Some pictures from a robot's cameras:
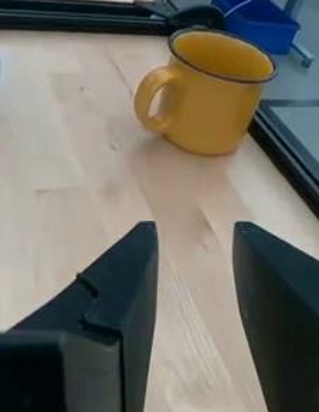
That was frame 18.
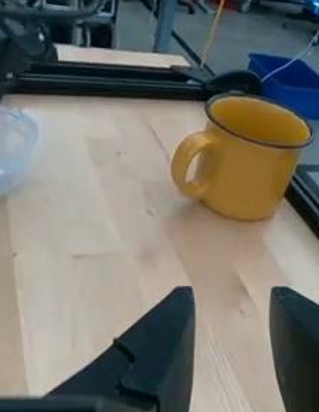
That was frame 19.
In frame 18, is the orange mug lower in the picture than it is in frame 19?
no
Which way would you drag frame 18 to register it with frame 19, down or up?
down
